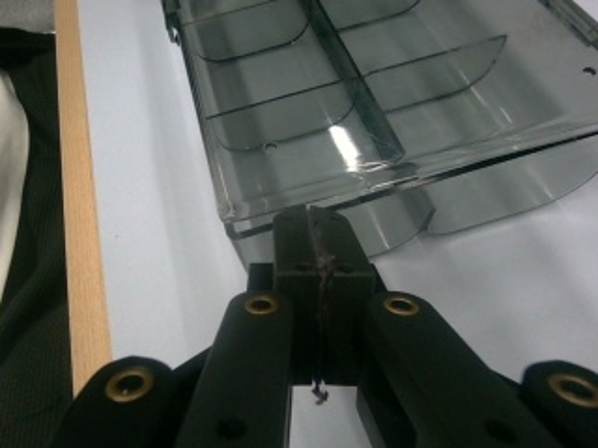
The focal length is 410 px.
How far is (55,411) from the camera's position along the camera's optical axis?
168 mm

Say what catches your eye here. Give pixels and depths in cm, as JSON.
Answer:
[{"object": "box", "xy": [395, 103], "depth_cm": 18.1}]

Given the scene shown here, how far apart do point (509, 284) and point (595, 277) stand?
28 millimetres

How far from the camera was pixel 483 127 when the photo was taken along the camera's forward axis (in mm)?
173

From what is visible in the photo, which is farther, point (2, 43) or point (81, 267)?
point (2, 43)

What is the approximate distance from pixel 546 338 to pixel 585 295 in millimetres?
21

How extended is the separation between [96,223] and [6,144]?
122 mm

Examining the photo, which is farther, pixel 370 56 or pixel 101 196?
pixel 370 56

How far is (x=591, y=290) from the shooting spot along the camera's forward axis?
14.1cm

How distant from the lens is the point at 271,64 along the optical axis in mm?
196

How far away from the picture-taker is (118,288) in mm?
148

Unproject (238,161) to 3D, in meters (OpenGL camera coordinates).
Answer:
(-0.026, 0.026, -0.169)

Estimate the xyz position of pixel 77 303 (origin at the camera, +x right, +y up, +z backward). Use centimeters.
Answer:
(-8.5, -3.0, -14.9)

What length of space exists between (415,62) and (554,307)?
11.9 centimetres

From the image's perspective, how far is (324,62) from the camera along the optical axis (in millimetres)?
194

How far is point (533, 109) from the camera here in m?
0.159

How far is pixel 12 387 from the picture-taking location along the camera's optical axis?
17.2cm

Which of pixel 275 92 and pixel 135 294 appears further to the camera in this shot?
pixel 275 92
